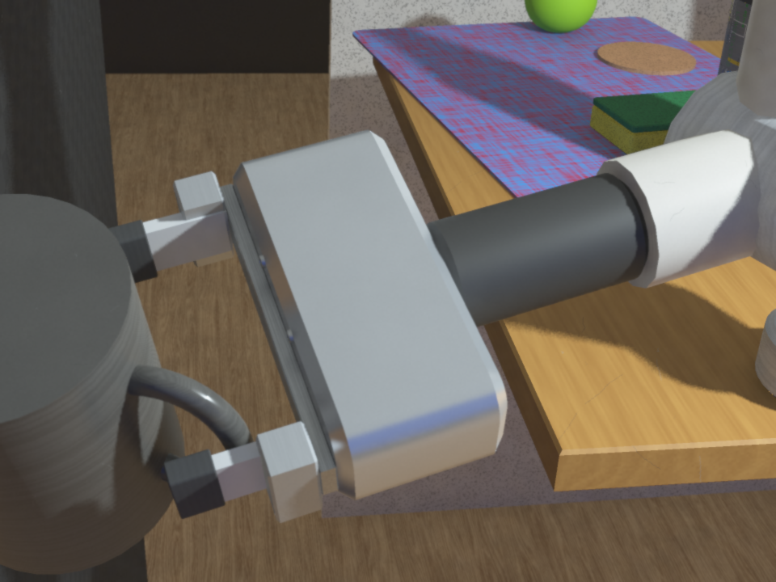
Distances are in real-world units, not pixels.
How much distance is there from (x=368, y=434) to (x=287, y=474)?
2.8 centimetres

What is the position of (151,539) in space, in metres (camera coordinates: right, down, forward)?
(-0.397, 0.417, 1.844)

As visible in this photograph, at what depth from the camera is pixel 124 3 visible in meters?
3.790

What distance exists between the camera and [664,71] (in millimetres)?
1093

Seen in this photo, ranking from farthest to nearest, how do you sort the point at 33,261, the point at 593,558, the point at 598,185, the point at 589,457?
1. the point at 593,558
2. the point at 589,457
3. the point at 598,185
4. the point at 33,261

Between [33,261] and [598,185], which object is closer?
[33,261]

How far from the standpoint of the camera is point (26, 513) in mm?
355

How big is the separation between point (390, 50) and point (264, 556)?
39.30 inches

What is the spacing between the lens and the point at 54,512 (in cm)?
35.9

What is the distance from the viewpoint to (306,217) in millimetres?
395

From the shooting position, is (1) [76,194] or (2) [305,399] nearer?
(2) [305,399]

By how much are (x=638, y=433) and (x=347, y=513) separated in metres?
1.391

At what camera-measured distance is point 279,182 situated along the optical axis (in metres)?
0.405

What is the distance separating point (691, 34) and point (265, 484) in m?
1.361

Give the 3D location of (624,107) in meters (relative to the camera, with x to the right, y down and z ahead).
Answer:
(0.199, -0.154, 0.925)

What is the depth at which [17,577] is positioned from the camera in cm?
59.5

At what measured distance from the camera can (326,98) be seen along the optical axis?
3.784m
